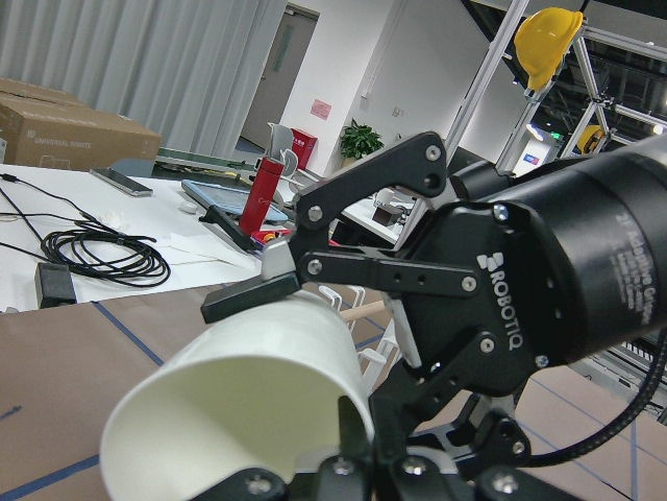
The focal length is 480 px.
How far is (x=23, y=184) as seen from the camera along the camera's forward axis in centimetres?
108.3

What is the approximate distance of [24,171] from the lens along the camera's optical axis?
115.0 centimetres

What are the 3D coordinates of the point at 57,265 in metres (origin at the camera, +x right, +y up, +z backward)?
(-0.456, -0.021, -0.791)

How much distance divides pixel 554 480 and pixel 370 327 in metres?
0.396

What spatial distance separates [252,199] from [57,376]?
0.871 metres

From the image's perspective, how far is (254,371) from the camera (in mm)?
197

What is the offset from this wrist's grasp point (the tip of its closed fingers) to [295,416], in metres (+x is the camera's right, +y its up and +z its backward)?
(-0.029, -0.010, -0.039)

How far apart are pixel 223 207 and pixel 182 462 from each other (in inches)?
49.71

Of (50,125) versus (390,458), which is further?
(50,125)

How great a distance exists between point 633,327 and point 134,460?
0.178 metres

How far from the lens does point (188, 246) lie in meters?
1.138

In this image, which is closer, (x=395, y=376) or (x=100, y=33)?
(x=395, y=376)

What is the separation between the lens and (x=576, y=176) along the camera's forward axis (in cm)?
18.6

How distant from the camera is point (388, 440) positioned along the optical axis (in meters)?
0.128

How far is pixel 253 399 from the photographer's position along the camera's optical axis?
7.78 inches

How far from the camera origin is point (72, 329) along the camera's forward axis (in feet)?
1.926

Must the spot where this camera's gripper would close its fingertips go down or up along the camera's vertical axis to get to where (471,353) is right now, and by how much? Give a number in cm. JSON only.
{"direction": "up", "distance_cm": 1.9}

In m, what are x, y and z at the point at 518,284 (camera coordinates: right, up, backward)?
(0.071, -0.012, -0.187)

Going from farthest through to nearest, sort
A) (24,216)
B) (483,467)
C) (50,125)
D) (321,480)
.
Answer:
(50,125), (24,216), (483,467), (321,480)

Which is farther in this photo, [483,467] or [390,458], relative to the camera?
[483,467]

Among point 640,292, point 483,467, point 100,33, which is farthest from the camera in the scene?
point 100,33

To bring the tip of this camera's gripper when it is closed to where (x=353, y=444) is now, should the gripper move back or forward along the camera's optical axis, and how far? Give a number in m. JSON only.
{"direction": "back", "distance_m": 0.034}

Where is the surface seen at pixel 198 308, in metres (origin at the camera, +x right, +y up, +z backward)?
(-0.213, -0.087, -0.750)

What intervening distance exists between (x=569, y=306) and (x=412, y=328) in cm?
5.6

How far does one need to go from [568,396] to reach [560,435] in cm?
21.4

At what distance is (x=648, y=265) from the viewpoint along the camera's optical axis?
6.63 inches

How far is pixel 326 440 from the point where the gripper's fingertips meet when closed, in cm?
4.5
